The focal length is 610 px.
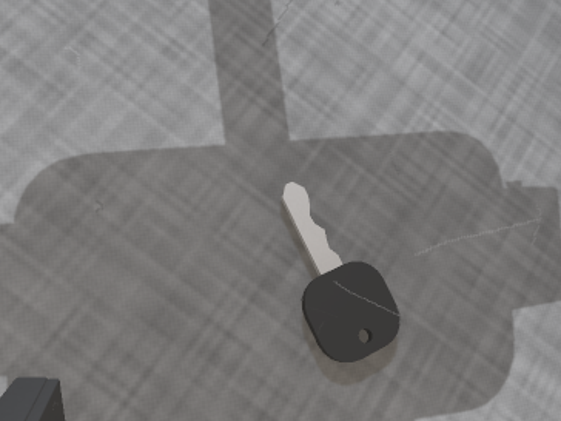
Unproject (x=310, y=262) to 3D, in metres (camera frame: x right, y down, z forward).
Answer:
(0.008, 0.015, 0.170)

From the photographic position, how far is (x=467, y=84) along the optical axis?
0.652 feet

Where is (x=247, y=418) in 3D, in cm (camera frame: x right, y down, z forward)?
(-0.9, 5.3, 15.5)

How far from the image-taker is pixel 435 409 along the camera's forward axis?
0.550 ft

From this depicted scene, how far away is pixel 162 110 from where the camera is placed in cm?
17.1

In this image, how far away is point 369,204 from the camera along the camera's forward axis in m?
0.179

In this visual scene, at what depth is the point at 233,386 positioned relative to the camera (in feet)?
0.512

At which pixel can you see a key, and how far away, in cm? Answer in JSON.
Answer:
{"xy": [341, 292], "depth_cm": 16.6}

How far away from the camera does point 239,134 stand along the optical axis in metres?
0.174

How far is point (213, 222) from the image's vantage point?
166 millimetres

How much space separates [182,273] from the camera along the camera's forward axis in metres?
0.160
